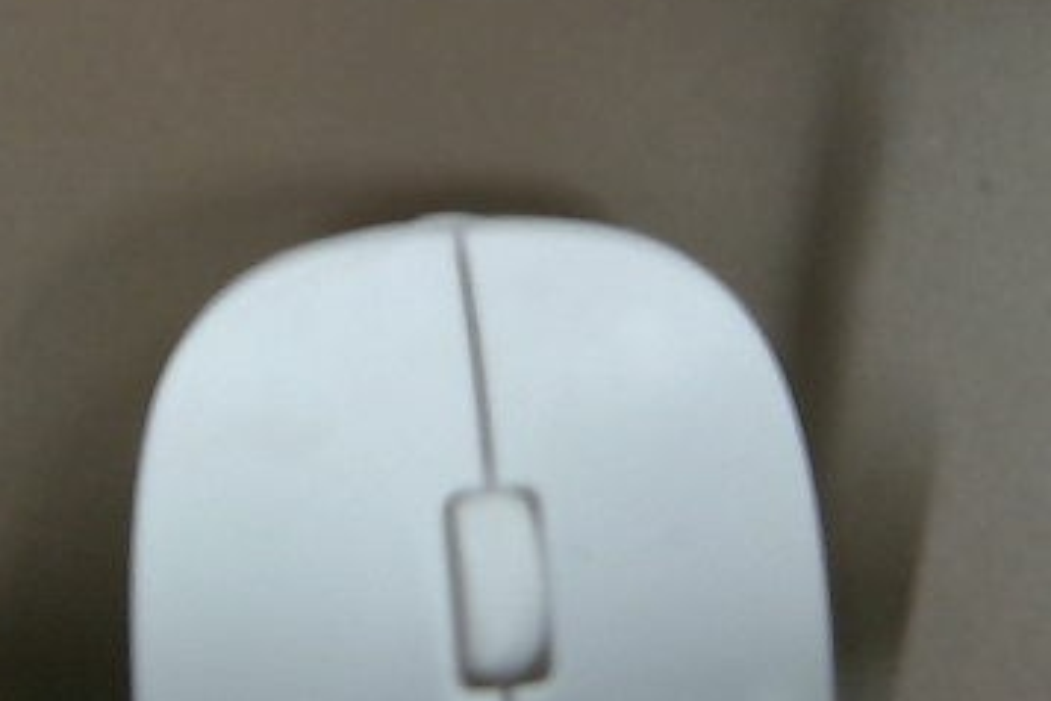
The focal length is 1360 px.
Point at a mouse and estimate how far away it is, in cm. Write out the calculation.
Pixel: (484, 664)
Opposite edges: (131, 580), (822, 580)
Apparent size = 822 − 131 = 691 px
Real size ≈ 5.2 cm
Depth = focal length × real size ÷ apparent size = 1360 × 5.2 ÷ 691 = 10.2 cm
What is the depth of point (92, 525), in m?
0.13
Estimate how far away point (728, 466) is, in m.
0.10
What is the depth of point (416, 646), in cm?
9.9
